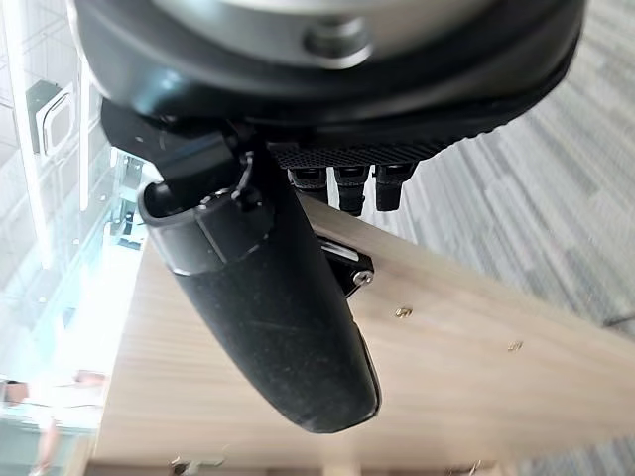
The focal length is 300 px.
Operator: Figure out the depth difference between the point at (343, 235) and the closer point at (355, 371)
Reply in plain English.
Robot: The point at (343, 235) is farther from the camera than the point at (355, 371) by 23 millimeters.
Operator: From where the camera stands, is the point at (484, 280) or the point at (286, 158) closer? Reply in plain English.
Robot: For the point at (484, 280) versus the point at (286, 158), closer to the camera is the point at (286, 158).
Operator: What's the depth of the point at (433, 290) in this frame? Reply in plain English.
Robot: The point at (433, 290) appears at a camera distance of 125 millimeters.
